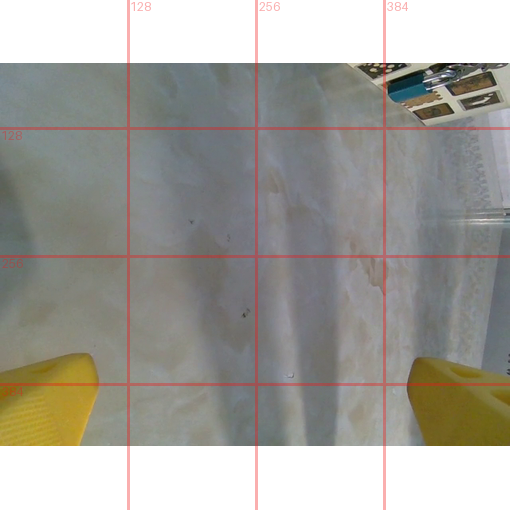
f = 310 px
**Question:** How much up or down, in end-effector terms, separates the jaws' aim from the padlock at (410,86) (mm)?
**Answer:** up by 84

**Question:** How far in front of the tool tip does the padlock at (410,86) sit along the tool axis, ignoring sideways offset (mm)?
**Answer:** 187

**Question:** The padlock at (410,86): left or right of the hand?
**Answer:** right

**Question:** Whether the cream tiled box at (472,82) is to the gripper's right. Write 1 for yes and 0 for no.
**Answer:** 1

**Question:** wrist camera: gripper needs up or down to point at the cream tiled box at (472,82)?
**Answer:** up

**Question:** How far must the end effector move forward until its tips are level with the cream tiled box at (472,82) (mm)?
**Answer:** 199

